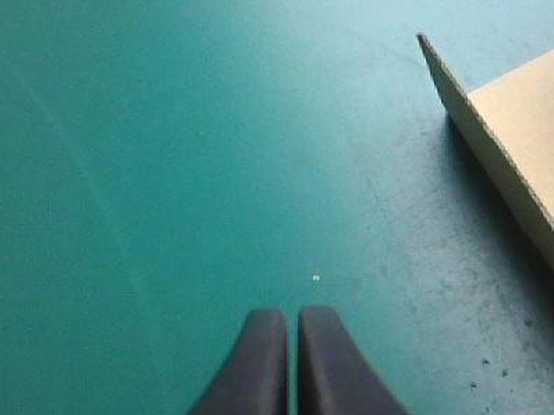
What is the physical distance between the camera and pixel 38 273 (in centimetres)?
41.1

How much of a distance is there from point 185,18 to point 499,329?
267 millimetres

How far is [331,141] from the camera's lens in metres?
0.392

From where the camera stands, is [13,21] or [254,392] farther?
[13,21]

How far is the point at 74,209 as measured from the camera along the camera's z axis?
1.372 feet

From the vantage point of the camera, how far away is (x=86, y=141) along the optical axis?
0.431m

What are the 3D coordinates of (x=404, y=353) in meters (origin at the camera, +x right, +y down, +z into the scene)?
(0.064, 0.073, 0.350)

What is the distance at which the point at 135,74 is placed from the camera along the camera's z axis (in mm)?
438

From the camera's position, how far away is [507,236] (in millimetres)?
354

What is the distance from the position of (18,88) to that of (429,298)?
29.6 centimetres

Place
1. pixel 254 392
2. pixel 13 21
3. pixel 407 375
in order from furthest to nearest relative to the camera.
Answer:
pixel 13 21
pixel 407 375
pixel 254 392

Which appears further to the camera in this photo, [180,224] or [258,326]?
[180,224]

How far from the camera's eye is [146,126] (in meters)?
0.424

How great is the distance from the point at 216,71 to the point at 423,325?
0.196m

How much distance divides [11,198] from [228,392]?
0.378 m

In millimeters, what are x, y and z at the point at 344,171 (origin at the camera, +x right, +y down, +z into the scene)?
(38, -20, 385)

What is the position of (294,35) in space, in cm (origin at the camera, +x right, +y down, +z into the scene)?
(1.1, -10.6, 41.9)

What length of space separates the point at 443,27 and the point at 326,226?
0.136m

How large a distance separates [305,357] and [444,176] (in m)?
0.287

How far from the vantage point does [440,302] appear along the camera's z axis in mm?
353

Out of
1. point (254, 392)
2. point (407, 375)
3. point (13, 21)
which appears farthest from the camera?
point (13, 21)

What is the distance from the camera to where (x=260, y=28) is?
0.426m

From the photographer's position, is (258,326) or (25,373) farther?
(25,373)
